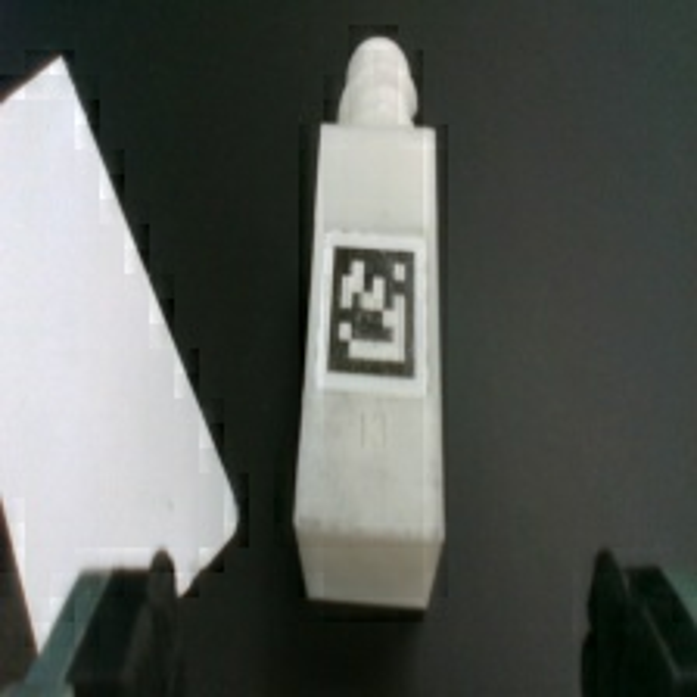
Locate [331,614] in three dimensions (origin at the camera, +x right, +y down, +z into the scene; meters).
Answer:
(-0.006, 0.038, 0.124)

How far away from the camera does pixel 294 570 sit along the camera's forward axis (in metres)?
0.127

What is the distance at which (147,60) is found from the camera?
184 millimetres

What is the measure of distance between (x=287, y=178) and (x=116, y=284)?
5.7 centimetres

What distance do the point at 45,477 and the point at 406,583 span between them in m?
0.100

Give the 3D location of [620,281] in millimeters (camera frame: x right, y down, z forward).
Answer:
(82, -11, 152)

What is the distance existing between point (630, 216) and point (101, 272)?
0.169 m

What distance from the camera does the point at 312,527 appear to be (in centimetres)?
9.9

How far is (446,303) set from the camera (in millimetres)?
150

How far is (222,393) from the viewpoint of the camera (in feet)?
0.467

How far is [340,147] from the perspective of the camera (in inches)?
5.07

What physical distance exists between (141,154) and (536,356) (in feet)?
0.444

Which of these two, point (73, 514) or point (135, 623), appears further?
point (73, 514)

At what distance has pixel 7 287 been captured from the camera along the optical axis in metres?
0.154

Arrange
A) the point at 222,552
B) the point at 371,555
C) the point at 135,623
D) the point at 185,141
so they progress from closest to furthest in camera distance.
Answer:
1. the point at 135,623
2. the point at 371,555
3. the point at 222,552
4. the point at 185,141

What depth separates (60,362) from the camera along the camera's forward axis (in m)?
0.146

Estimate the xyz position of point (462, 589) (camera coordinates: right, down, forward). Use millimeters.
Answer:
(28, 35, 125)

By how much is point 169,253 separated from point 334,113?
6.2cm

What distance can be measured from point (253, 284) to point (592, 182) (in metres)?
0.113

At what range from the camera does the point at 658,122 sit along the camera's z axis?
0.560ft

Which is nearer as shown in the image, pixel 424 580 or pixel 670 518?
pixel 424 580

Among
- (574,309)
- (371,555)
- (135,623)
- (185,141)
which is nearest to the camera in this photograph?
(135,623)
